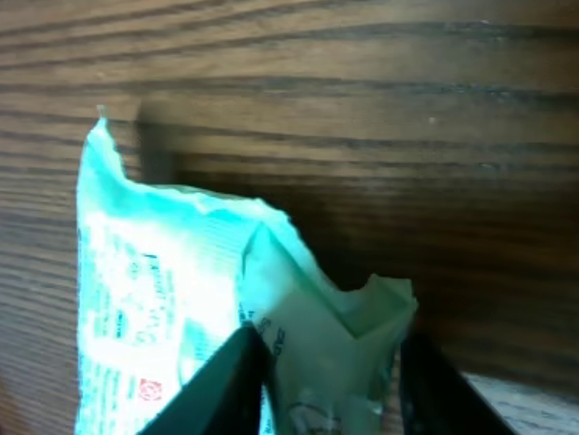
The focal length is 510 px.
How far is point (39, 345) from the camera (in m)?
0.161
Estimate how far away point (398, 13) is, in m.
0.084
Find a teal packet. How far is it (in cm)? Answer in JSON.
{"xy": [196, 258], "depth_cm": 9.1}
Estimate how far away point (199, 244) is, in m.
0.090
